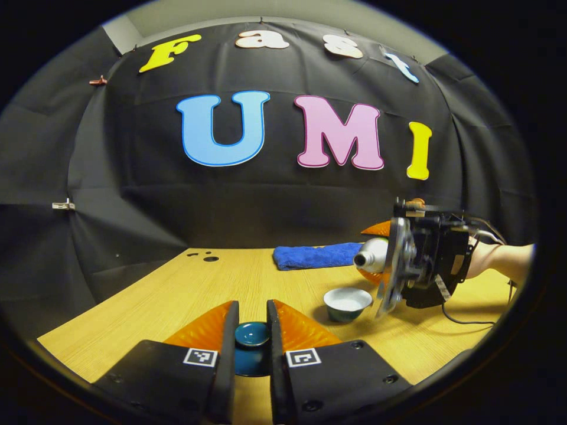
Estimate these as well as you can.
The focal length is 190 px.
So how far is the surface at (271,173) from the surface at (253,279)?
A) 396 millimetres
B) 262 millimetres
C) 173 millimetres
A

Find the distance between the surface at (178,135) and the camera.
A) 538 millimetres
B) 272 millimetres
A

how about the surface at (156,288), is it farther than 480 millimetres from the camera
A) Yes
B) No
B

